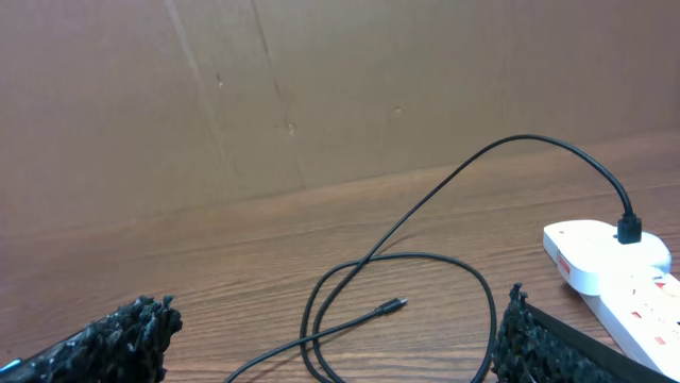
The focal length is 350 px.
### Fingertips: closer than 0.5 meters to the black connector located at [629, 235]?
Yes

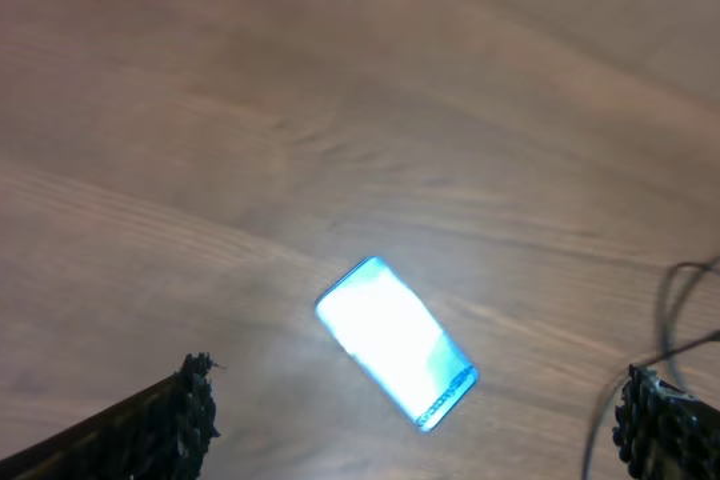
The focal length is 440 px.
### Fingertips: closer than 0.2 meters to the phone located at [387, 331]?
No

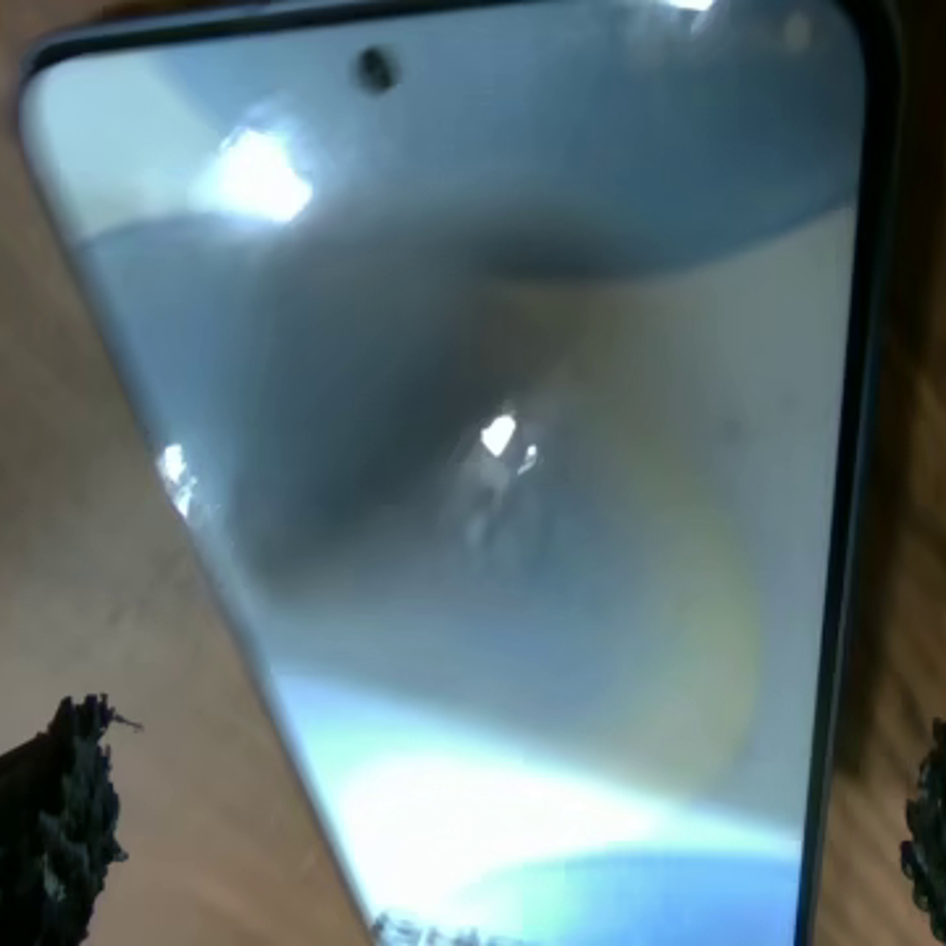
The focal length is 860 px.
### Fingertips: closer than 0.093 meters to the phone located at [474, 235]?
Yes

